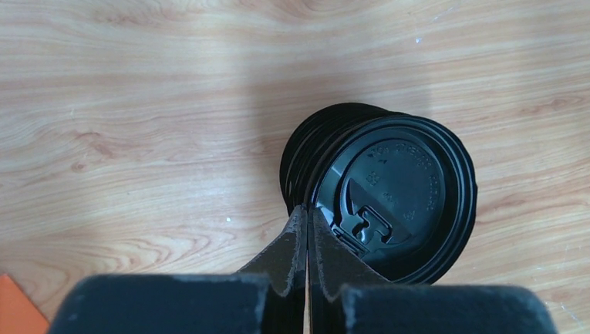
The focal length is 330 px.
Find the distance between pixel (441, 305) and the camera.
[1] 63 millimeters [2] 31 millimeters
[2]
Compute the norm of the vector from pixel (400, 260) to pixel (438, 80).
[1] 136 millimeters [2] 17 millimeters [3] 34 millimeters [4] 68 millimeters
[1]
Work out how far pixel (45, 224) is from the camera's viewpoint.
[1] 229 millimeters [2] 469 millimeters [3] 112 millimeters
[1]
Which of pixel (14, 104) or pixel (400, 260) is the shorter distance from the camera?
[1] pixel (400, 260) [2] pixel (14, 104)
[1]
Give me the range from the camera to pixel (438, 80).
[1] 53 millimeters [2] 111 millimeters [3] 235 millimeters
[3]
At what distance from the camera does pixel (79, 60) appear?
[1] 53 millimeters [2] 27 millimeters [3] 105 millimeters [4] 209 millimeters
[4]
